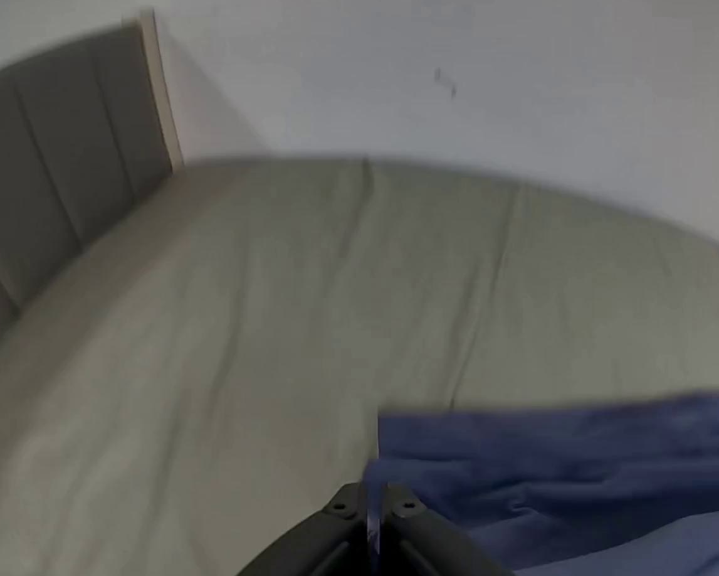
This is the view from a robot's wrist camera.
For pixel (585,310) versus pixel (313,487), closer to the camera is pixel (313,487).
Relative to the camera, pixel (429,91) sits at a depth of 0.58 metres.
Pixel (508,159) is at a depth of 0.63 metres.
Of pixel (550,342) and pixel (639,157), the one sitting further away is pixel (639,157).
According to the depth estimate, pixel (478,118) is 0.59 metres from the camera.
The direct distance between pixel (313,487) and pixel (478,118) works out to 0.64 metres.
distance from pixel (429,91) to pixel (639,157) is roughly 0.43 metres
